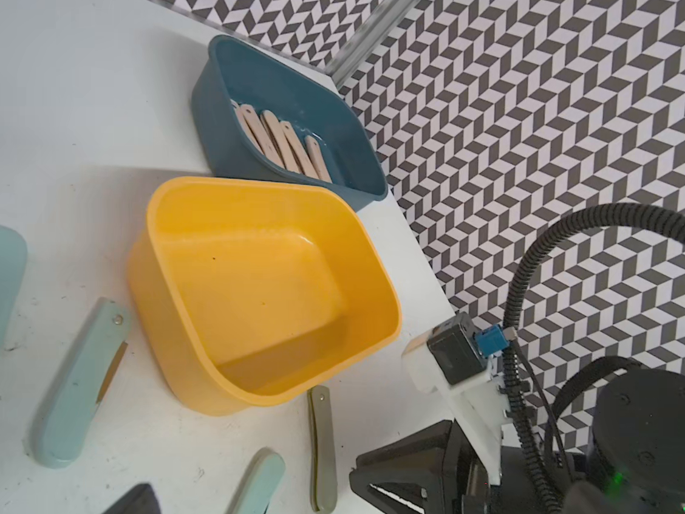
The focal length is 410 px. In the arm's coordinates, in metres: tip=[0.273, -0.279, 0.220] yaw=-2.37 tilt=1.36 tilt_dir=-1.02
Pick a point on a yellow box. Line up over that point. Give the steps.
Yellow box: at (262, 289)
Going straight down, the gripper lands: below the picture
Gap right in the picture ≈ 0.077 m
Gap up in the picture ≈ 0.232 m
Picture right, in the arm's axes = (cos(yaw), sin(yaw)) = (cos(-2.37), sin(-2.37)) = (-0.717, -0.697)
Picture up, in the arm's axes = (-sin(yaw), cos(yaw)) = (0.697, -0.717)
Move = gap right * picture right + gap up * picture up = 0.077 * (-0.717, -0.697) + 0.232 * (0.697, -0.717) = (0.106, -0.220) m
Goal = tip + move = (0.273, -0.279) + (0.106, -0.220) = (0.379, -0.499) m
Length of the move = sqrt(0.106^2 + (-0.220)^2) = 0.244 m
Lined up before the move (within 0.02 m)? 0.244 >= 0.02, so no
